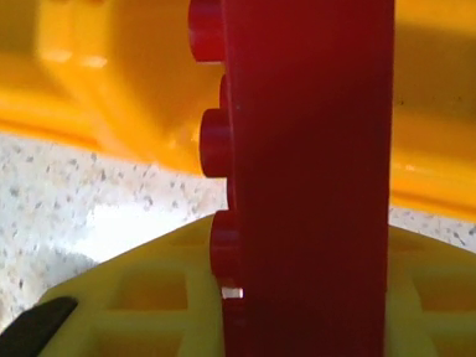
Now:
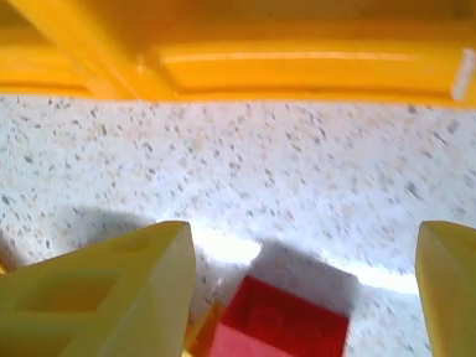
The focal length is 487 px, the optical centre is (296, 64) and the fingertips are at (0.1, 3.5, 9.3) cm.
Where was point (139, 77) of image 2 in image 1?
[165, 151]
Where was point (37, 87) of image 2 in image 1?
[43, 132]
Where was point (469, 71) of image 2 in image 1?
out of view
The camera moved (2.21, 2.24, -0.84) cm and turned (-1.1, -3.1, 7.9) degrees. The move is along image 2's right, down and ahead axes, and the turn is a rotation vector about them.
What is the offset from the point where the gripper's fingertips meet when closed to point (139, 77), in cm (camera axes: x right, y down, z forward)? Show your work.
Match in image 1: (165, 151)
Lens distortion: small
Corrected for the turn = (165, 151) rotated by (1.1, 3.1, -7.9) degrees = (205, 155)
Parallax in y = 155 - 77 = 78 px
Pixels from centre = 155 - 64 = 91 px
Depth = (focal length · move down - pixels from centre · move ahead) / parallax = (487 · 2.24 - 91 · (-0.84)) / 78 = (1090.88 - (-76.44)) / 78 = 1167.32 / 78 = 15.0 cm
Right of the camera = (x - centre x) · depth / focal length = (139 - 296) · 15.0 / 487 = -4.8 cm
Down from the camera = (y - centre y) · depth / focal length = (77 - 64) · 15.0 / 487 = 0.4 cm
Offset = (right, down, depth) - fingertips = (-4.8, 0.4, 15.0) - (0.1, 3.5, 9.3) = (-4.9, -3.1, 5.7) cm
Between the fingers? no
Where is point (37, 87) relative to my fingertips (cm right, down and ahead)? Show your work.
Match in image 1: (43, 132)
Lens distortion: small
Corrected for the turn = (43, 132) rotated by (1.1, 3.1, -7.9) degrees = (87, 152)
Parallax in y = 152 - 87 = 65 px
Pixels from centre = 152 - 64 = 88 px
Depth = (focal length · move down - pixels from centre · move ahead) / parallax = (487 · 2.24 - 88 · (-0.84)) / 65 = (1090.88 - (-73.92)) / 65 = 1164.8 / 65 = 17.9 cm
Right of the camera = (x - centre x) · depth / focal length = (37 - 296) · 17.9 / 487 = -9.5 cm
Down from the camera = (y - centre y) · depth / focal length = (87 - 64) · 17.9 / 487 = 0.8 cm
Offset = (right, down, depth) - fingertips = (-9.5, 0.8, 17.9) - (0.1, 3.5, 9.3) = (-9.6, -2.7, 8.6) cm
Between the fingers? no
